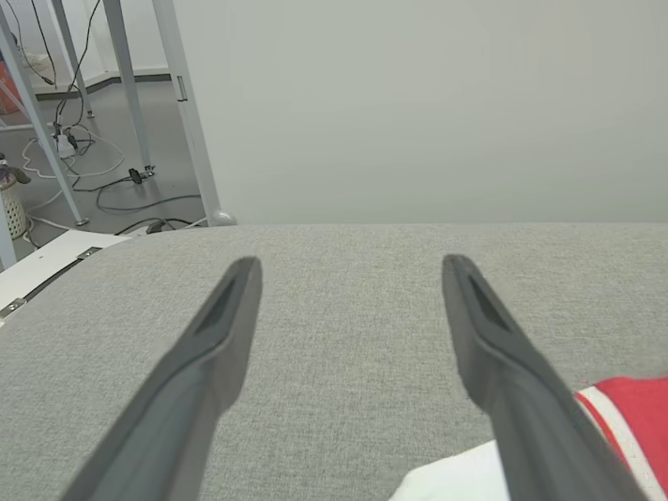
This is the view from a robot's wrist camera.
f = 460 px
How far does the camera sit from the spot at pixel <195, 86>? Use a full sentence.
The range from the camera to the spot at pixel <195, 86> is 622 mm.

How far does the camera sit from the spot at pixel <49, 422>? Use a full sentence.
The range from the camera to the spot at pixel <49, 422> is 258 mm.

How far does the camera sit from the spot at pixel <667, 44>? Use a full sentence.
The range from the camera to the spot at pixel <667, 44> is 486 mm.

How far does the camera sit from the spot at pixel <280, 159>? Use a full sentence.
The range from the camera to the spot at pixel <280, 159> is 660 mm.

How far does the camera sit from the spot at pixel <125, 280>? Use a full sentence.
The range from the camera to the spot at pixel <125, 280> is 384 mm.

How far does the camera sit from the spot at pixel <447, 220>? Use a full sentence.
The range from the camera to the spot at pixel <447, 220> is 660 mm.

